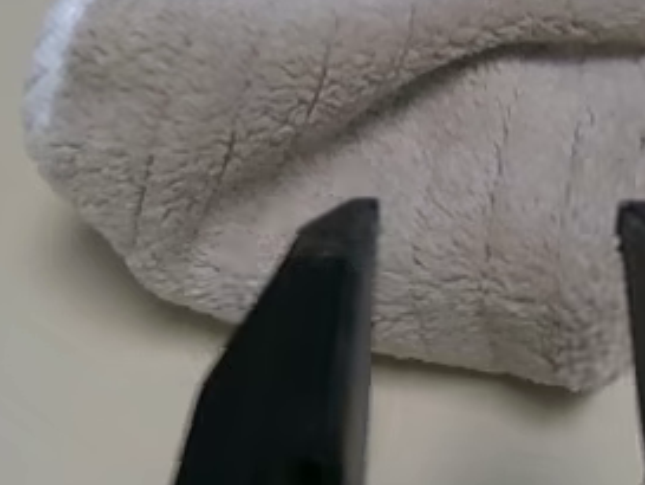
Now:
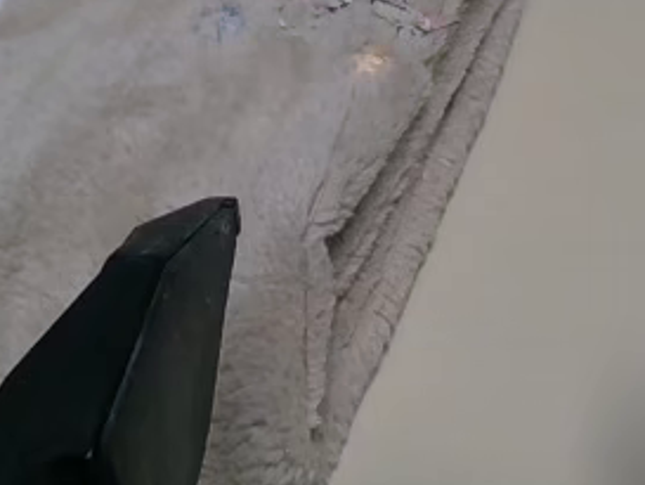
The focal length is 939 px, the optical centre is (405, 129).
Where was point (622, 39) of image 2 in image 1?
out of view
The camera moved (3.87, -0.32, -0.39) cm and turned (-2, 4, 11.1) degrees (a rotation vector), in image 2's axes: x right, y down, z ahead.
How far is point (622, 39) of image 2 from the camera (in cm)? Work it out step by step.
Same point in image 1: out of view, so can't triangulate
Estimated depth ≈ 25.5 cm
